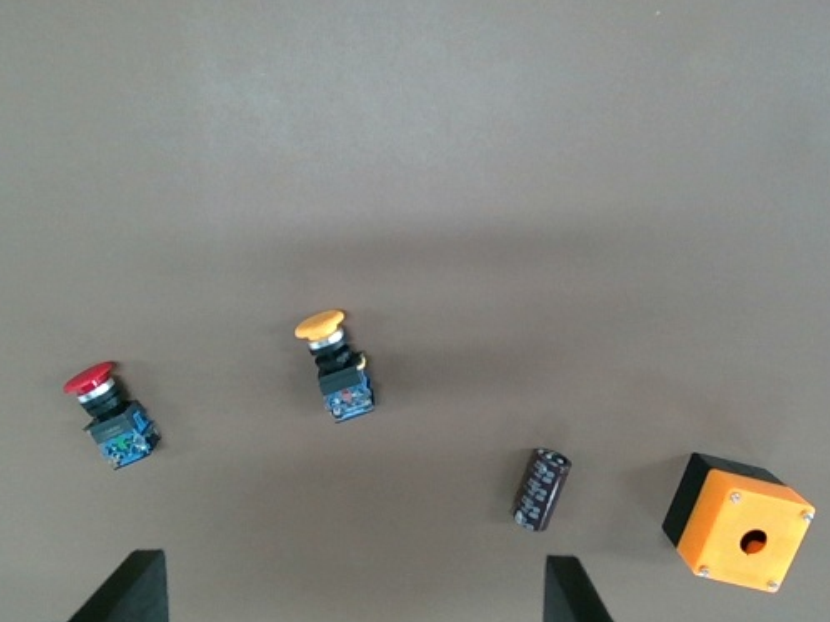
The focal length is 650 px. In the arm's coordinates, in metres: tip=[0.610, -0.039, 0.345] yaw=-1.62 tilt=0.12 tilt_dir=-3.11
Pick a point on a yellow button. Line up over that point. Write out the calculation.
Yellow button: pixel (320, 326)
Going straight down, the gripper lands at: (381, 310)
Offset right in the picture ≈ -0.045 m
Offset up in the picture ≈ -0.006 m
Picture right, in the arm's axes = (cos(yaw), sin(yaw)) = (cos(-1.62), sin(-1.62)) = (-0.049, -0.999)
Picture up, in the arm's axes = (-sin(yaw), cos(yaw)) = (0.999, -0.049)
Move = offset right × picture right + offset up × picture up = -0.045 × (-0.049, -0.999) + (-0.006) × (0.999, -0.049) = (-0.004, 0.045) m
New position = tip + move = (0.610, -0.039) + (-0.004, 0.045) = (0.606, 0.006) m
Distance to move = √((-0.004)² + 0.045²) = 0.045 m
Lined up already (within 0.02 m)? 0.045 ≥ 0.02, so no
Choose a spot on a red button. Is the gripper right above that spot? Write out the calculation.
Red button: pixel (97, 374)
Going straight down, the gripper lands at: (381, 310)
Offset right in the picture ≈ -0.217 m
Offset up in the picture ≈ -0.044 m
Picture right, in the arm's axes = (cos(yaw), sin(yaw)) = (cos(-1.62), sin(-1.62)) = (-0.049, -0.999)
Picture up, in the arm's axes = (-sin(yaw), cos(yaw)) = (0.999, -0.049)
Move = offset right × picture right + offset up × picture up = -0.217 × (-0.049, -0.999) + (-0.044) × (0.999, -0.049) = (-0.033, 0.219) m
New position = tip + move = (0.610, -0.039) + (-0.033, 0.219) = (0.577, 0.180) m
Distance to move = √((-0.033)² + 0.219²) = 0.221 m
Lined up (within 0.02 m)? 0.221 ≥ 0.02, so no
